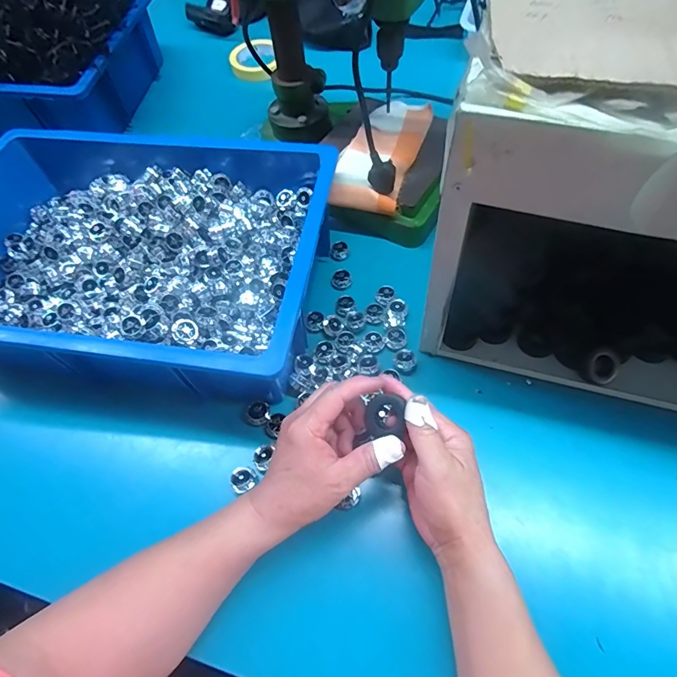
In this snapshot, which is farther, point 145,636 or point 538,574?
point 538,574

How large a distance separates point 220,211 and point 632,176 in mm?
412

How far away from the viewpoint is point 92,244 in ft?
1.721

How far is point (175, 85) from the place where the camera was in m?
0.836

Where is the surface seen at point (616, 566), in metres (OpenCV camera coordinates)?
(0.240, 0.197, 0.367)

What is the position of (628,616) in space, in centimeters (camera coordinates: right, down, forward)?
(23.4, 22.5, 34.4)

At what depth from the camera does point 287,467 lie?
0.328m

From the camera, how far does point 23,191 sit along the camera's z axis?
63.7 cm

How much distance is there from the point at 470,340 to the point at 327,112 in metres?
0.418

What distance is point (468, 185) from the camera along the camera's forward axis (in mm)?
282

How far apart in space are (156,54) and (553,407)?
0.895 meters

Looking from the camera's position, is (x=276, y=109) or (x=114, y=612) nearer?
(x=114, y=612)

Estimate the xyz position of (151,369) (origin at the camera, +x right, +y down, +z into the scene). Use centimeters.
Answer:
(-19.6, 3.3, 44.4)

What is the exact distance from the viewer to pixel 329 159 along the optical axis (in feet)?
1.628

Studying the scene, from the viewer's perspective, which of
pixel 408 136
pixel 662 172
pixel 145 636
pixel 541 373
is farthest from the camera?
pixel 408 136

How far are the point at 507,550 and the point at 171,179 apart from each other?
21.72 inches

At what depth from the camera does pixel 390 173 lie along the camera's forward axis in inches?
20.34

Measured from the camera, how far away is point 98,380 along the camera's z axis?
47.3 cm

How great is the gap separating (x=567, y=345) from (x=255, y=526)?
357 mm

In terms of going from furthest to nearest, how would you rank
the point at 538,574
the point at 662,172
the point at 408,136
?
the point at 408,136, the point at 538,574, the point at 662,172

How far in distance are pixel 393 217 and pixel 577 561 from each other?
0.411 meters

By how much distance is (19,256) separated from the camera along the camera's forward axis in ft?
1.803
